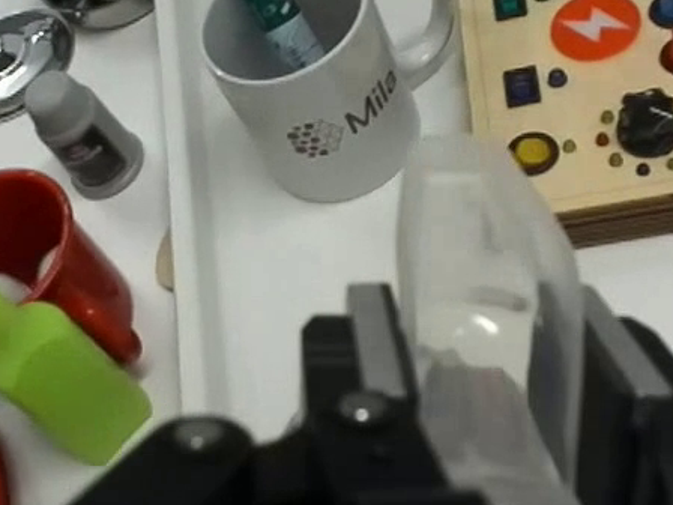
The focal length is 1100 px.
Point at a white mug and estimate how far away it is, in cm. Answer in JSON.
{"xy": [325, 131], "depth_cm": 50.2}
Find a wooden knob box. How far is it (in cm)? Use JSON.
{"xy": [609, 78], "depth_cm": 49.9}
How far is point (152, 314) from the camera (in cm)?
56.6
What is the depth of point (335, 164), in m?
0.521
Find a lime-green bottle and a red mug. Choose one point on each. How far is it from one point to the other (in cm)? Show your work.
Lime-green bottle: at (60, 374), depth ≈ 47.3 cm
Red mug: at (84, 283), depth ≈ 51.6 cm
Difference in the image plane ≈ 3.8 cm
Depth difference = 51.6 − 47.3 = 4.3 cm
Straight-line distance = √(difference in the image plane² + depth difference²) = √(3.8² + 4.3²) = 5.7 cm
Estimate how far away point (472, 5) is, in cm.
55.2
